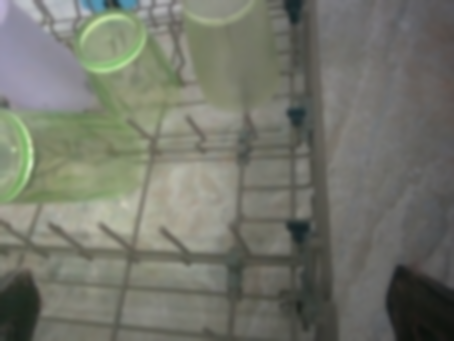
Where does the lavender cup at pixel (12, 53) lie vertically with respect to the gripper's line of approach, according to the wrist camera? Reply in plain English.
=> That's 0.6in up, gripper frame.
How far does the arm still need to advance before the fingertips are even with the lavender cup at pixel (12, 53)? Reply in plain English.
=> Roughly 9.6in ahead of the tips.
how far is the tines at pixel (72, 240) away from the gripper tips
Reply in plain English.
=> Close to 11.5in.
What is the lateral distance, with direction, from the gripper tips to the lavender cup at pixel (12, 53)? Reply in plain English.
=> Looks like 6.7in to the left.
